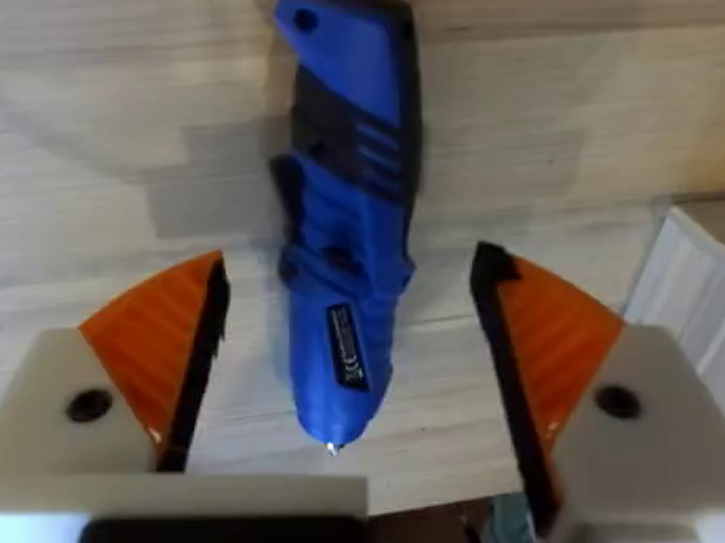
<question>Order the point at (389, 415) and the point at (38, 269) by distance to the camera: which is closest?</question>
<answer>point at (38, 269)</answer>
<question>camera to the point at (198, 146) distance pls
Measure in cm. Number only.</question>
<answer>22.2</answer>
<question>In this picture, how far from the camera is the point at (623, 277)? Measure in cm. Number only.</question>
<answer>31.4</answer>
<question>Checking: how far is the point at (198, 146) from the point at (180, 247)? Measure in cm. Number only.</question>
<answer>4.8</answer>
